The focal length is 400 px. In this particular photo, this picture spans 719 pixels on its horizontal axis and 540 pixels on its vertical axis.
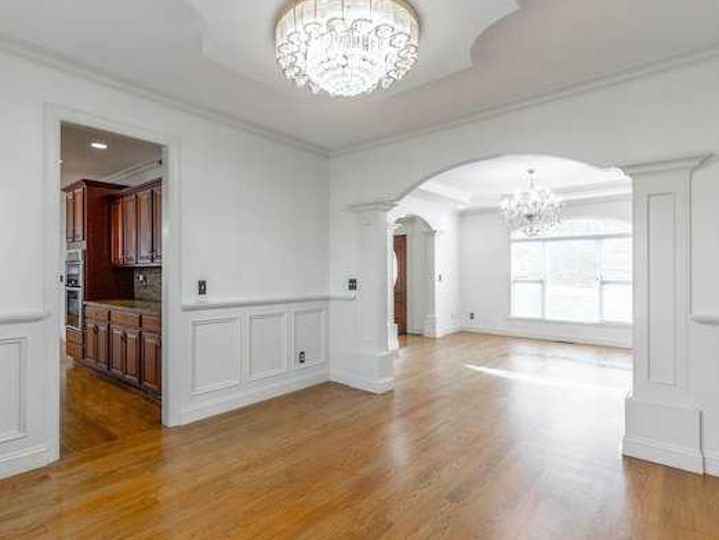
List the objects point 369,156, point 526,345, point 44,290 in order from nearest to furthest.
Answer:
1. point 44,290
2. point 369,156
3. point 526,345

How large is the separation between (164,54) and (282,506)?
295cm

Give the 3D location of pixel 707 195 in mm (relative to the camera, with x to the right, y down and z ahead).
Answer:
(2285, -494, 2847)

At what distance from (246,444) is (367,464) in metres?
0.95

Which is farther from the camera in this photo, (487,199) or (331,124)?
(487,199)

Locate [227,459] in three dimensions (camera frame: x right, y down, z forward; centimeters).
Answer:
(-94, 133, 279)

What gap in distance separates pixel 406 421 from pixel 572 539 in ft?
5.36

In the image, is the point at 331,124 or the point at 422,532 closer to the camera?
the point at 422,532

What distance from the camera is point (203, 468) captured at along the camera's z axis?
2637mm

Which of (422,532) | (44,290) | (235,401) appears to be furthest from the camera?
(235,401)

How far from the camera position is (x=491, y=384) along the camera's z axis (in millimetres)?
4840

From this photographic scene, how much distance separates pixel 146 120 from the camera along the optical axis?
315 centimetres

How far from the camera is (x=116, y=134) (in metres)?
3.00

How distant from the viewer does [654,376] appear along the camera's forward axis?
302cm

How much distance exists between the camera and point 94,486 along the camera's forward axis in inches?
92.6

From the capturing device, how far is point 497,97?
3403mm

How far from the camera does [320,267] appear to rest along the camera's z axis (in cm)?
480

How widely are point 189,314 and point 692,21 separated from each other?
3.99 m

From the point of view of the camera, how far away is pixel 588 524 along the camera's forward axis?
7.28 feet

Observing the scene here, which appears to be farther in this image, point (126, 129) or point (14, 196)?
point (126, 129)

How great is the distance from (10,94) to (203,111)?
1.40m

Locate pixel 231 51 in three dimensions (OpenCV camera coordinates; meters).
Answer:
(-0.79, -1.33, 2.39)

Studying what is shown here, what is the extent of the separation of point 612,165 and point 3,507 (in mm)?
4498
